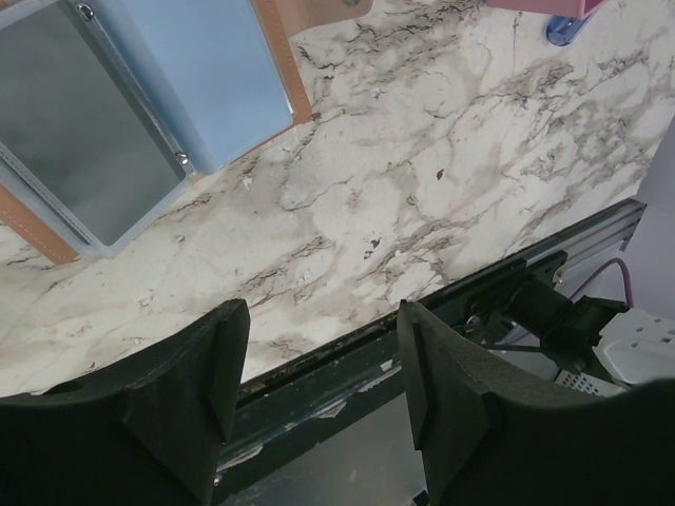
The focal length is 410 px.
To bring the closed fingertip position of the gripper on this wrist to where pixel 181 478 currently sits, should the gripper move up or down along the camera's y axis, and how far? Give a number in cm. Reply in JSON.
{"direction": "down", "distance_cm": 2.8}

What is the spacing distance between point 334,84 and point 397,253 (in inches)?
6.55

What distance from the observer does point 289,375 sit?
1.229ft

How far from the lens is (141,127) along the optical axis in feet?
0.614

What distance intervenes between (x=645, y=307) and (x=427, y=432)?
31.10 inches

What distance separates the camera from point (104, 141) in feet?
0.578

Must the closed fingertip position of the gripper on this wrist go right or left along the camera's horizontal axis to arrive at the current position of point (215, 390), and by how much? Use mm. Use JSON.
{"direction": "left", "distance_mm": 27}

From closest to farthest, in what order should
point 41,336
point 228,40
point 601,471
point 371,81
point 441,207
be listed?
point 601,471
point 228,40
point 41,336
point 371,81
point 441,207

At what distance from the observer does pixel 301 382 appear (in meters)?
0.389

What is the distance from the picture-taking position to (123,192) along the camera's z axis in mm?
188

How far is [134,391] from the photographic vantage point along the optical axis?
0.227 ft

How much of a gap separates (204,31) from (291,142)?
0.268 feet

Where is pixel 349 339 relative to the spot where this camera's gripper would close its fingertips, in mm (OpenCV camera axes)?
(15, 60, 249)

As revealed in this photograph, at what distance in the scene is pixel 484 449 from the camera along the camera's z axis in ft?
0.214

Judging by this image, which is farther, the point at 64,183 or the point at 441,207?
the point at 441,207

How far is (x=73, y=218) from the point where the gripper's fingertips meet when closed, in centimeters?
11.5

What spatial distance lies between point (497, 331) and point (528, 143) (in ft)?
0.914

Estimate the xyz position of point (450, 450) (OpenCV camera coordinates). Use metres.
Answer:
(0.023, 0.040, 0.085)

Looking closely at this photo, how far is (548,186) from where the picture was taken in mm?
464

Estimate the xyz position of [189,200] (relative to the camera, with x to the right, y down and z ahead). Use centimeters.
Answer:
(-8.6, -3.3, 23.4)

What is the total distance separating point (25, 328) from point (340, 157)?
207 millimetres

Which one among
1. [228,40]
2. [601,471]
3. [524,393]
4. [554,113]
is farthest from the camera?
[554,113]

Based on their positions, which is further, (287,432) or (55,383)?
(287,432)

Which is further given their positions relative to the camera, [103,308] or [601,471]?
[103,308]

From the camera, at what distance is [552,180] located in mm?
463

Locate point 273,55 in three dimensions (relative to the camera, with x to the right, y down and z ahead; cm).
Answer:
(-3.5, -10.4, 21.1)

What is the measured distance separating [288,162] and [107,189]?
10.8cm
